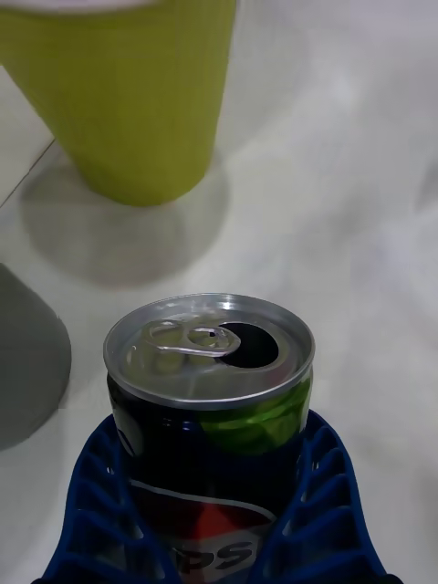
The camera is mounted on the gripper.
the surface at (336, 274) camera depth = 37.8 centimeters
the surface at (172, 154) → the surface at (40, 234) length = 17.2 centimeters
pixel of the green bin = (129, 100)
